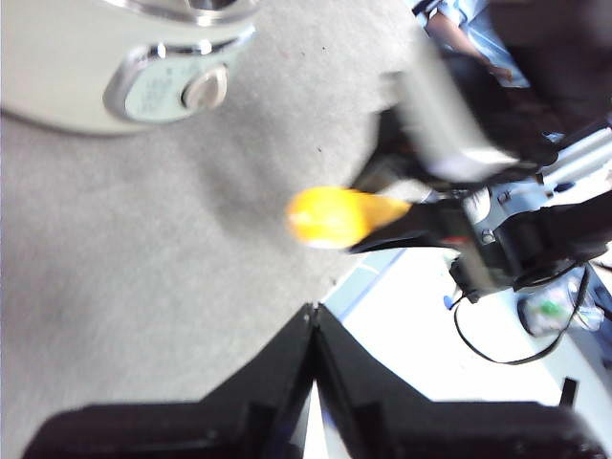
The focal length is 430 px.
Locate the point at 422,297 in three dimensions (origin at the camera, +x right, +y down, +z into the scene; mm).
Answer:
(126, 79, 503)

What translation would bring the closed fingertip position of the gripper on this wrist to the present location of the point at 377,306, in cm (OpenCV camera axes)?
(6.6, 5.0, 33.0)

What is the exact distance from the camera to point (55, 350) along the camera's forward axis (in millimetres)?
260

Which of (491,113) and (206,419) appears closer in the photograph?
(206,419)

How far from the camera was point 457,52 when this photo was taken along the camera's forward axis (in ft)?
0.762

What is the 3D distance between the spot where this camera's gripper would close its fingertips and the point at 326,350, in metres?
0.025

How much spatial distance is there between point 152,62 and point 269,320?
21.4 cm

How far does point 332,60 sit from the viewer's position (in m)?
0.602

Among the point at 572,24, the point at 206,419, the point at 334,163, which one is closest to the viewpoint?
the point at 206,419

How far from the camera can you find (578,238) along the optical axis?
424mm

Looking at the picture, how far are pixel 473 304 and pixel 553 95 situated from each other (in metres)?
0.384

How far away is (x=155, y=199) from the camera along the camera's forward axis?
34.1cm

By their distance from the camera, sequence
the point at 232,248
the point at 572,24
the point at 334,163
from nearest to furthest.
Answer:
the point at 572,24 < the point at 232,248 < the point at 334,163

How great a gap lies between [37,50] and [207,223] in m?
0.170

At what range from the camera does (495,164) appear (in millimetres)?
220

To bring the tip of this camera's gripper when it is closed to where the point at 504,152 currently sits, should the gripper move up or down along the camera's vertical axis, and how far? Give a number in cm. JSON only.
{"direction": "up", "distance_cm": 6.8}

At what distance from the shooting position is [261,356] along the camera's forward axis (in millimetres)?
96

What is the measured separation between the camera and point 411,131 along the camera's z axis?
0.250 metres

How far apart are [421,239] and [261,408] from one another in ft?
0.758

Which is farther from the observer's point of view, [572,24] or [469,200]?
[469,200]

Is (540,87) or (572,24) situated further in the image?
(540,87)

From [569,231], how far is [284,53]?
378mm

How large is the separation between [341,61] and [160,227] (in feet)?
1.319

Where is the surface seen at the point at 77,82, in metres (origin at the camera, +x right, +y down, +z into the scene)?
(-0.137, -0.086, 0.255)

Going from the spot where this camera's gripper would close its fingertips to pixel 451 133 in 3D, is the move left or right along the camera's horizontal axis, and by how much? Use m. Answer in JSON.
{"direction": "right", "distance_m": 0.067}

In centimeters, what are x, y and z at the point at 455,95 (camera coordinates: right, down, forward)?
(7.1, -6.7, 21.8)

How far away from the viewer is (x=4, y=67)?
242 millimetres
